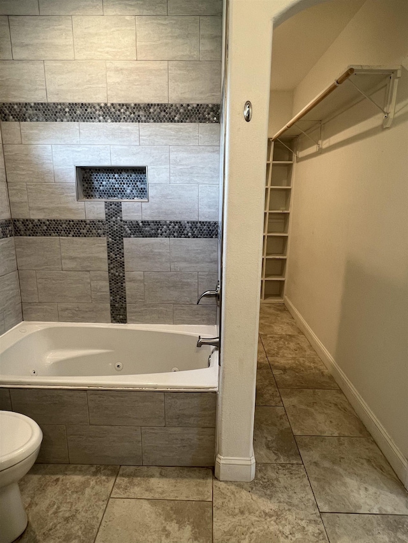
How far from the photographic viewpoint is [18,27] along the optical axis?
1.96 m

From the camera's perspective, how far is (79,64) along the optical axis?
2.00m

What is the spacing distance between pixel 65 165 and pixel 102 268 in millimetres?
775

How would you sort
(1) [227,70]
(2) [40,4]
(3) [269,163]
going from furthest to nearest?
1. (3) [269,163]
2. (2) [40,4]
3. (1) [227,70]

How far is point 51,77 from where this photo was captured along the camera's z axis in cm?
203

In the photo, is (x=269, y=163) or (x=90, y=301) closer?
(x=90, y=301)

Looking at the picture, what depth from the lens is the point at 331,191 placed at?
101 inches

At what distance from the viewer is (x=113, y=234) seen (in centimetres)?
226

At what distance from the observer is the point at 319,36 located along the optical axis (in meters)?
2.37

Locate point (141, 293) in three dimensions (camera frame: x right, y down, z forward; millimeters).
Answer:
(-484, 172, 2344)

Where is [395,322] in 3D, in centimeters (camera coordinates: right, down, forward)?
(102, 27, 162)

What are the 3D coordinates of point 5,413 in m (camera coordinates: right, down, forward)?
(-0.90, 0.64, 1.38)

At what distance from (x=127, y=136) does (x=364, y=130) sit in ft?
5.20

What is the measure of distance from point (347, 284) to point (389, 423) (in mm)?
922

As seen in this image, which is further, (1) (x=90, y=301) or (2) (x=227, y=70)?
(1) (x=90, y=301)

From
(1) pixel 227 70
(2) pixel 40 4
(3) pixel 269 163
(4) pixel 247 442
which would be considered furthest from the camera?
(3) pixel 269 163

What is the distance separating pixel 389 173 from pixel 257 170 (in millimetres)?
965

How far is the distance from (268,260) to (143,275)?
2312 mm

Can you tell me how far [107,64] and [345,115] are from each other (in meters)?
1.74

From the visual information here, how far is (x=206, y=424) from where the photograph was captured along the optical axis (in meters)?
1.57

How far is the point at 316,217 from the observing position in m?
2.93

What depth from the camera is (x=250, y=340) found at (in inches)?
53.3

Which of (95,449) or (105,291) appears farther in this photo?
(105,291)
